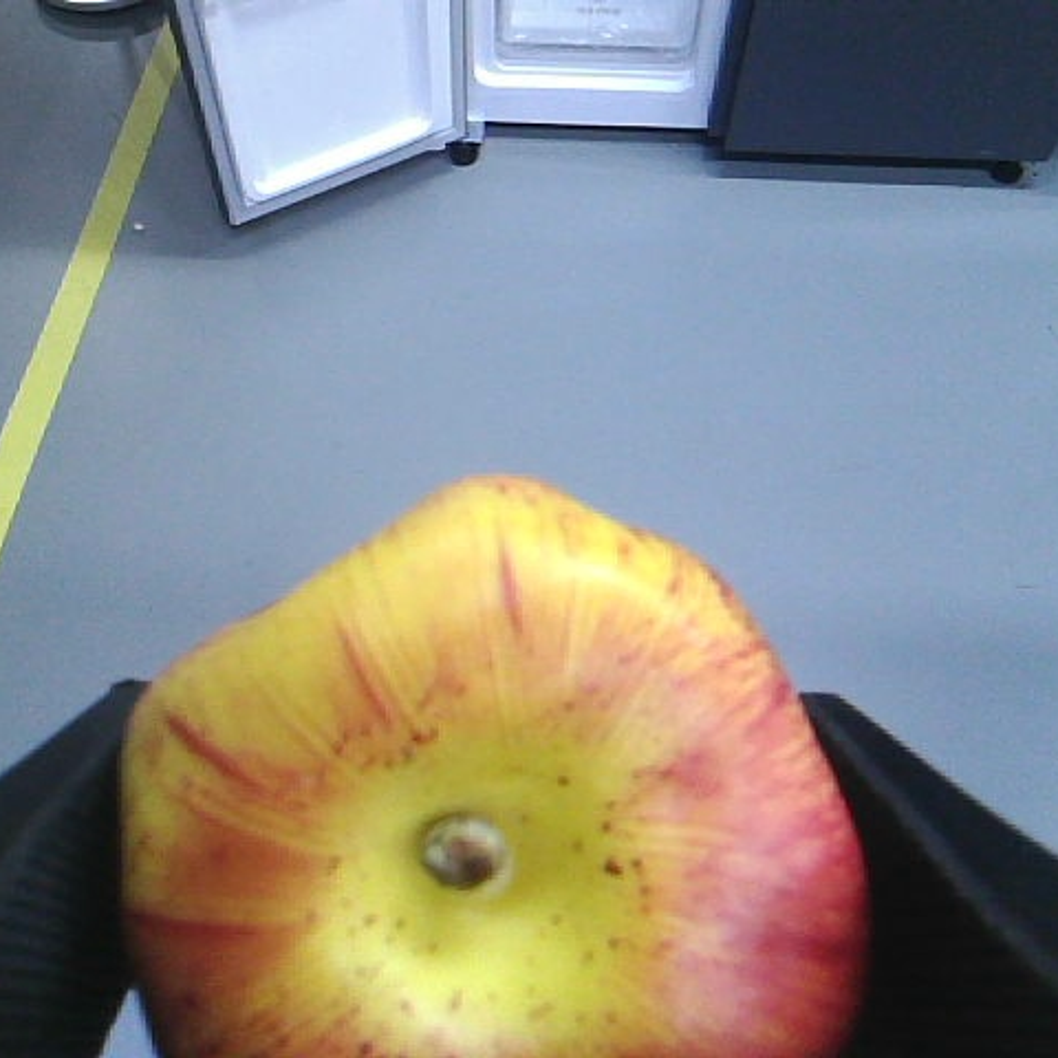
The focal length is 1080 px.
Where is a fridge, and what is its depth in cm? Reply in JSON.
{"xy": [318, 93], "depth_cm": 144.1}
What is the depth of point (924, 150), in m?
1.596
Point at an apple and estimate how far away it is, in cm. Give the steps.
Location: (494, 794)
Opposite edges: (122, 767), (827, 767)
Span in pixels = 827 - 122 = 705 px
Real span ~ 6.5 cm
Distance = focal length * real span / span in pixels = 1080 * 6.5 / 705 = 10.0 cm
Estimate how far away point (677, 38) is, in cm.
160.8
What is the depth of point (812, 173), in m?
1.649
